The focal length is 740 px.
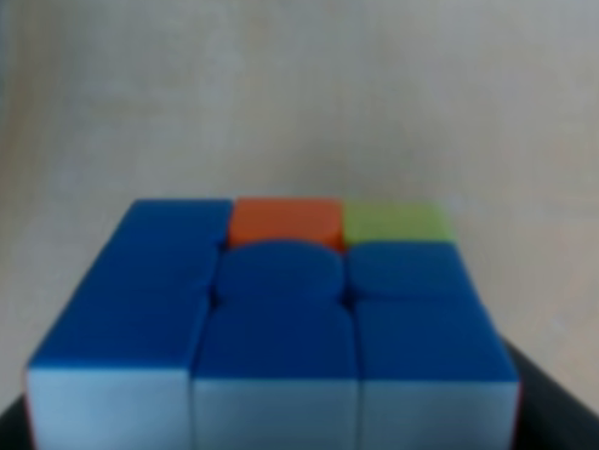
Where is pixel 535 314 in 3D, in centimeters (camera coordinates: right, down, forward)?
(12.8, 4.9, 40.2)

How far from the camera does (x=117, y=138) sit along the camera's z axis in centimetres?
39.4

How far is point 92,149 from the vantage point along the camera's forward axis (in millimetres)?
390

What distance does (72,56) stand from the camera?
40.6 centimetres

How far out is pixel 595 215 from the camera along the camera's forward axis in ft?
1.401

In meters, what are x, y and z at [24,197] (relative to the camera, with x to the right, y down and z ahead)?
(-0.135, -0.014, 0.375)

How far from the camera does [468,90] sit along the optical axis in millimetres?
445

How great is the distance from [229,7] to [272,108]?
0.224 feet

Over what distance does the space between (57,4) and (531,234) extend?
0.955ft

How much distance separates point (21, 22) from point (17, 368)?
18.4cm

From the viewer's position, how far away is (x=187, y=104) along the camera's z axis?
0.407m

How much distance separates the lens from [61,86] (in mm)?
399

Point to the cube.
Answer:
(280,330)

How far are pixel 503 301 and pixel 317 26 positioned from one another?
0.193 metres

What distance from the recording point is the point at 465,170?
423mm
